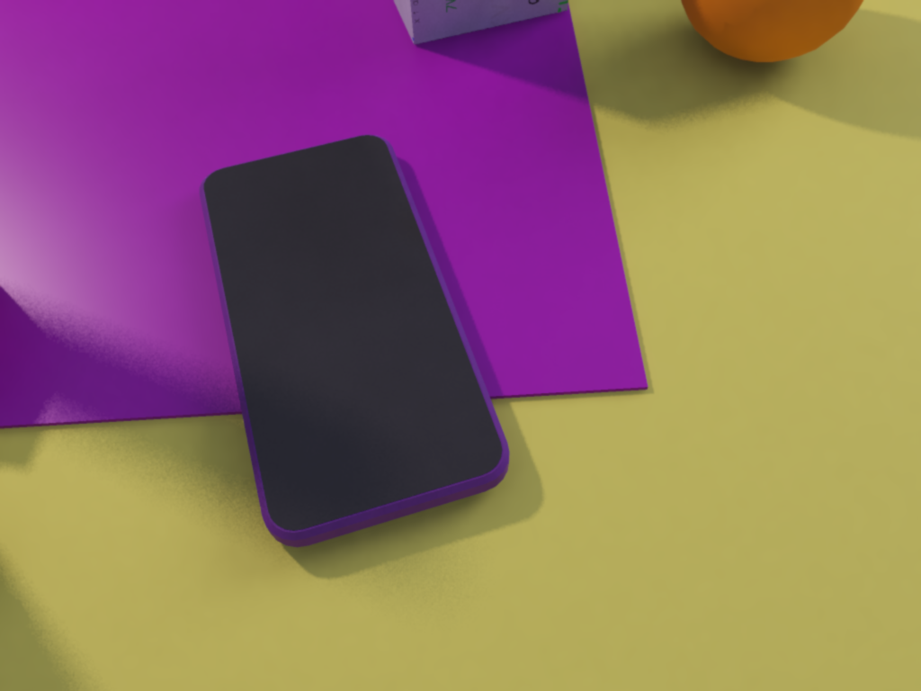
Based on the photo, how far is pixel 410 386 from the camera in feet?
0.783

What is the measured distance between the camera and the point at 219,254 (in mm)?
268

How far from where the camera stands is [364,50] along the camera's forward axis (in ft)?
1.099

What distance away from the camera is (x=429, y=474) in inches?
8.79

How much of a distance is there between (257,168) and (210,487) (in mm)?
114

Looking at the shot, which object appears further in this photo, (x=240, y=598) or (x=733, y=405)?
(x=733, y=405)

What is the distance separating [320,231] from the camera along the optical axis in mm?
272

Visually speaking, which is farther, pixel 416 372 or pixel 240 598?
pixel 416 372

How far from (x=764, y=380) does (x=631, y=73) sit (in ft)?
0.464

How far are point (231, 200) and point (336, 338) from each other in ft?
0.227

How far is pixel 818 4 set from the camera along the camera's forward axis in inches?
11.24

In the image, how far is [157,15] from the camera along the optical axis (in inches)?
13.83

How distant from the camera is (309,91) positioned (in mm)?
322

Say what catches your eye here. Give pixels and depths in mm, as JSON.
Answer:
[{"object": "phone", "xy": [344, 343], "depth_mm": 247}]

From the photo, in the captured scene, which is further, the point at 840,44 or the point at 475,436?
the point at 840,44

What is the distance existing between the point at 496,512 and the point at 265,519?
61mm

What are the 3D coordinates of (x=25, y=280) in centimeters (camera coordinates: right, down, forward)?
(-14.2, -2.1, 27.4)

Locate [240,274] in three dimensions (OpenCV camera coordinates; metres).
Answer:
(-0.069, -0.022, 0.263)
